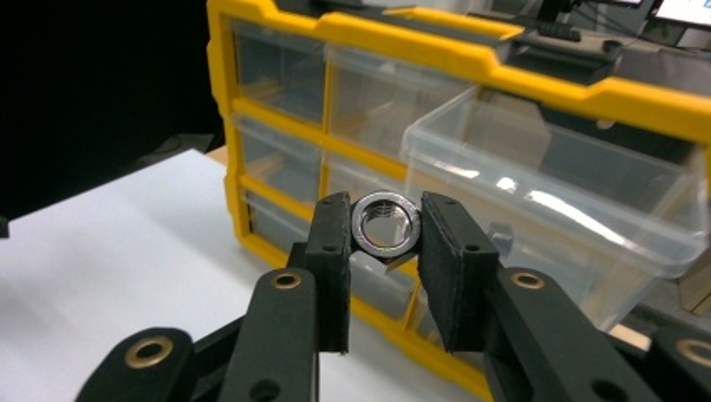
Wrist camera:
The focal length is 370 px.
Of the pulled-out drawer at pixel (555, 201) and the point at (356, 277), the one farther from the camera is the point at (356, 277).
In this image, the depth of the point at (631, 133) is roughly 201 mm.
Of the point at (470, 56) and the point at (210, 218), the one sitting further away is the point at (210, 218).
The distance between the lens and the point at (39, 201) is 1324 mm.
